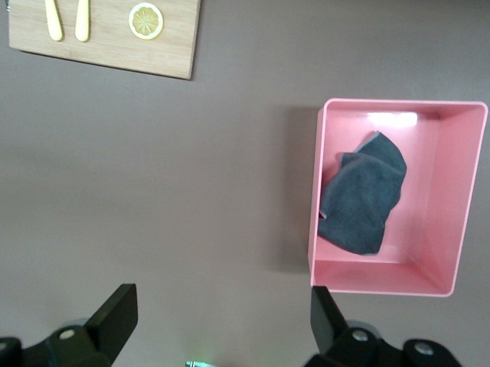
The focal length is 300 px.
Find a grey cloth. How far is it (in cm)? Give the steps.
Pixel: (360, 196)
Opposite edges: (340, 246), (383, 135)
Size in pixels = √((383 - 340)² + (246 - 135)²) = 119 px
Physical size ≈ 22.6 cm
Distance from the camera = focal length × physical size / size in pixels = 300 × 22.6 / 119 = 57.0 cm
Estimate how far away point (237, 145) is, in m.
0.57
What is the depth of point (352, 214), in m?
0.56
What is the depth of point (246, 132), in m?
0.56
